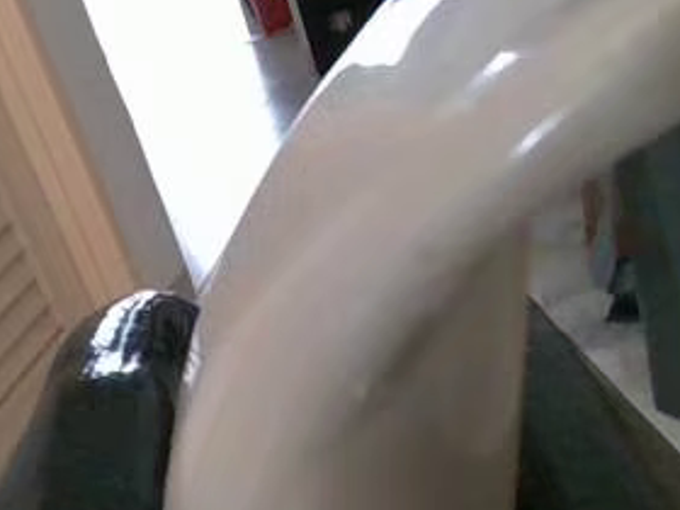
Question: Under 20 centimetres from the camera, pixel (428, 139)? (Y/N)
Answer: Y.

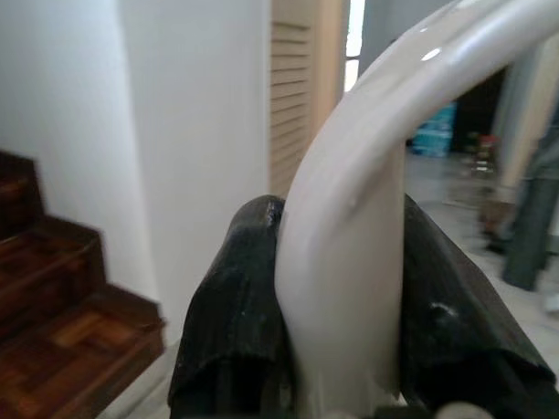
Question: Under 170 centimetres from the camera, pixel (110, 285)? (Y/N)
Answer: Y.

